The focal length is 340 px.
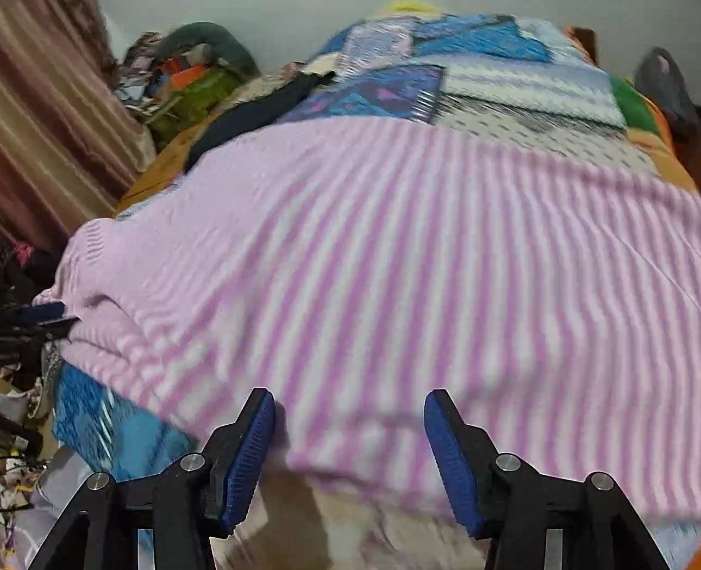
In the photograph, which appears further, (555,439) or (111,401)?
(111,401)

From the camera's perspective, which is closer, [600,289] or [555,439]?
[555,439]

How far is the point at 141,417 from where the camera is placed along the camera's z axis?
12.4 cm

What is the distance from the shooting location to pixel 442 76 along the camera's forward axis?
0.357 m

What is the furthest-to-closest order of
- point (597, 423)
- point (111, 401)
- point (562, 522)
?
point (111, 401)
point (597, 423)
point (562, 522)

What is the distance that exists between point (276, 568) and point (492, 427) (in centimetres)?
10.1

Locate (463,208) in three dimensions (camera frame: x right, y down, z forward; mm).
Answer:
(64, -44, 180)

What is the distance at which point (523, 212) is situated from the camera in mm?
180

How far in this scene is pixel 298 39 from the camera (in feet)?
4.666

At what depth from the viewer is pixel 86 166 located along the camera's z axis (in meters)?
1.307

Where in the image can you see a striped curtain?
(4,119)

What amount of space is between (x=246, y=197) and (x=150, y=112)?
186.3 cm

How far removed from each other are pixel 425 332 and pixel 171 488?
0.109 m

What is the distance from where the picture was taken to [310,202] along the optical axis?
194 millimetres

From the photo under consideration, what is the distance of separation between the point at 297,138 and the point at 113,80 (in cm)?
217.5

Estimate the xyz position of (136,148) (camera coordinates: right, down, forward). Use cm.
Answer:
(-121.1, -81.4, 153.2)

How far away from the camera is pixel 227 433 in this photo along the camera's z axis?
0.086 meters

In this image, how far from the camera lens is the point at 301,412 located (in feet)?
0.394
